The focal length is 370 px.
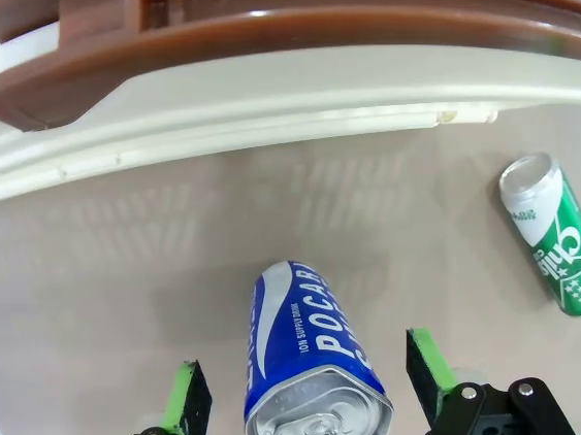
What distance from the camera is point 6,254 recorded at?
0.23 m

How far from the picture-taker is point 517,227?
0.26 metres

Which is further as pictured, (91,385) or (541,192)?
(91,385)

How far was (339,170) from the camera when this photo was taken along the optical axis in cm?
24.7

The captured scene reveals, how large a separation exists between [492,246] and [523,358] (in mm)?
122

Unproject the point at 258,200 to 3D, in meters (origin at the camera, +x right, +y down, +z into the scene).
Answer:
(-0.021, -0.011, 0.245)

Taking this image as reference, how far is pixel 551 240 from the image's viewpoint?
22.0 centimetres

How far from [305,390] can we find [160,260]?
0.17 metres

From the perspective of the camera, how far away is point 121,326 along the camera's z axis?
0.816ft

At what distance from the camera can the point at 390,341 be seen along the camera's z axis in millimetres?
266

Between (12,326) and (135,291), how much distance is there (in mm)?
127

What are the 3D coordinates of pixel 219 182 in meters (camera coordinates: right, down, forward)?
(-0.047, -0.023, 0.241)

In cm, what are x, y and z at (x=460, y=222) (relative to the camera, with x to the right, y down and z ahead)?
(12.7, 0.2, 25.8)

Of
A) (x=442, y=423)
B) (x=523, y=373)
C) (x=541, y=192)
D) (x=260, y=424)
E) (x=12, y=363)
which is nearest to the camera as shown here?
(x=442, y=423)

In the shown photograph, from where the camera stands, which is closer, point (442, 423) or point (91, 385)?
point (442, 423)

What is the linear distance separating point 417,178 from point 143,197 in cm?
18.9

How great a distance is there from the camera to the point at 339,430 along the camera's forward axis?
0.10 meters

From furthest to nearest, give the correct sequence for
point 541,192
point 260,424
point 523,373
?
point 523,373
point 541,192
point 260,424

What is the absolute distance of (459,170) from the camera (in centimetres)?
25.3

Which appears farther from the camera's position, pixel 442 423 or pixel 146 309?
pixel 146 309

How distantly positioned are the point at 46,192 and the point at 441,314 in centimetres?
31.1

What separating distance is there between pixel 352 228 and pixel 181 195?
0.12 meters

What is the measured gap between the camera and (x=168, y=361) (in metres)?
0.26
